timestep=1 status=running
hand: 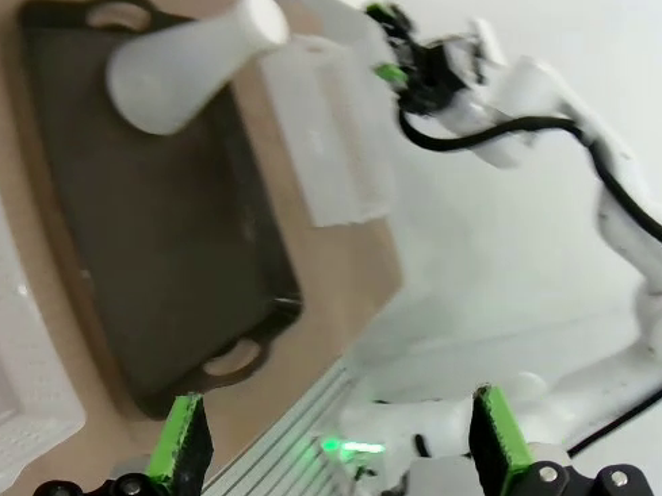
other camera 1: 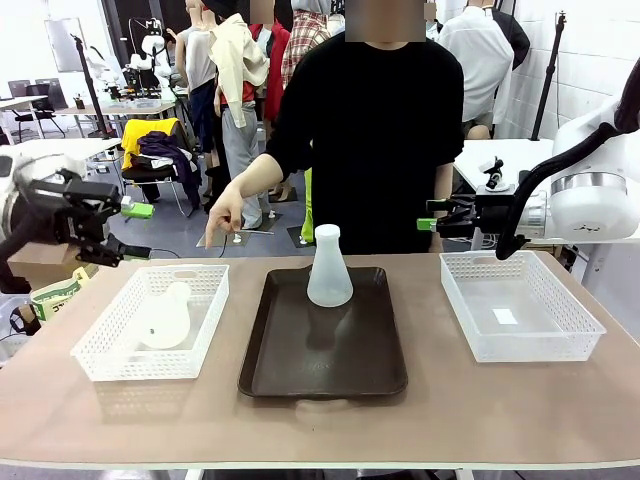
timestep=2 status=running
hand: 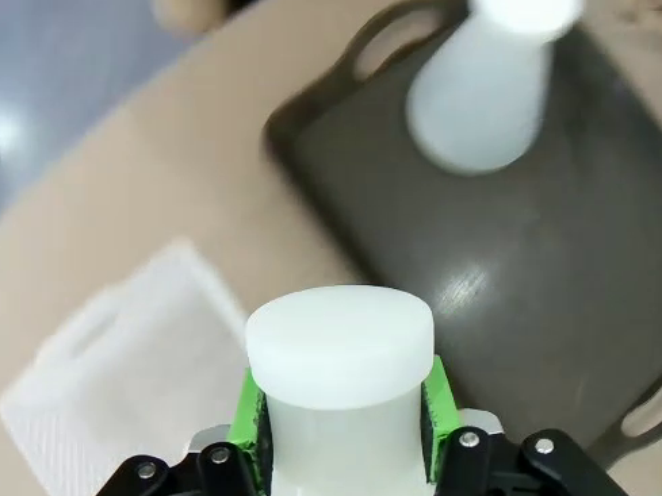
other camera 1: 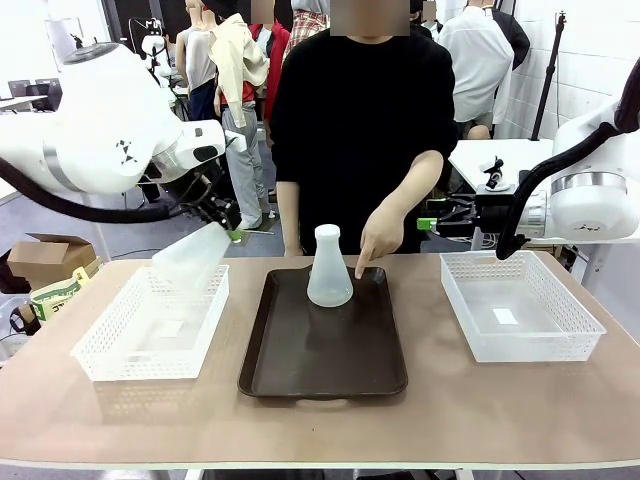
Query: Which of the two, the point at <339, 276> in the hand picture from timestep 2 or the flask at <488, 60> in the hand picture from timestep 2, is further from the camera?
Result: the point at <339, 276> in the hand picture from timestep 2
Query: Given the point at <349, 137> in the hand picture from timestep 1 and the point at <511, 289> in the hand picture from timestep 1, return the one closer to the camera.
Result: the point at <349, 137> in the hand picture from timestep 1
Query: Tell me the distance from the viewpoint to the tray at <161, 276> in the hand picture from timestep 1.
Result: approximately 17.6 in
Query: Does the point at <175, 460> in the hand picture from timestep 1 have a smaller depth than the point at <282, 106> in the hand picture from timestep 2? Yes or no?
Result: yes
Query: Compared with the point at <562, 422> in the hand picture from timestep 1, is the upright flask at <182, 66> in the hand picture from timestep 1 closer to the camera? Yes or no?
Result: yes
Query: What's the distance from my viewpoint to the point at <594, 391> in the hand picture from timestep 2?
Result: approximately 13.7 in
